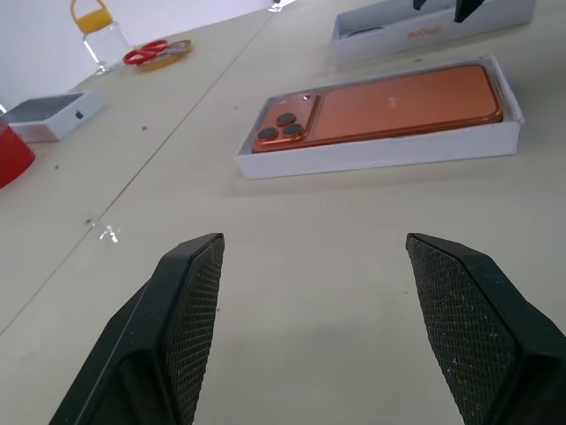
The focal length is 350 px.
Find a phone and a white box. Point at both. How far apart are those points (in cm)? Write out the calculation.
Phone: at (342, 105), depth ≈ 25.6 cm
White box: at (490, 139), depth ≈ 19.1 cm
Gap across the image ≈ 8.0 cm
Depth gap = 25.6 - 19.1 = 6.5 cm
Total distance = √(gap across the image² + depth gap²) = √(8.0² + 6.5²) = 10.3 cm
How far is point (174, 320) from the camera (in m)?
0.064
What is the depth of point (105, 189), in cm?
32.5
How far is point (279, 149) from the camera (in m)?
0.242
